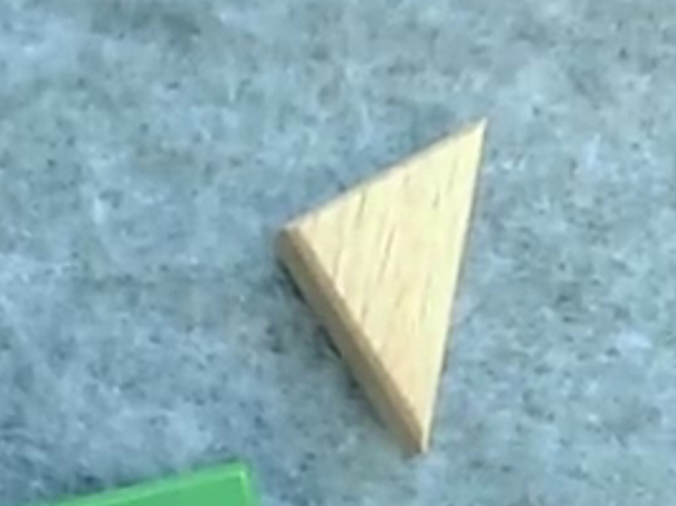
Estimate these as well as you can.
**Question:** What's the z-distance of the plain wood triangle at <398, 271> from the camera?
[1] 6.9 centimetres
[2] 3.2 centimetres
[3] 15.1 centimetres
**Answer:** 3

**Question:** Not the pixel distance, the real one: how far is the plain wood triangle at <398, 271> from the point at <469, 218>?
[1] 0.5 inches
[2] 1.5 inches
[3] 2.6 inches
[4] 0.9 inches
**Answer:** 1

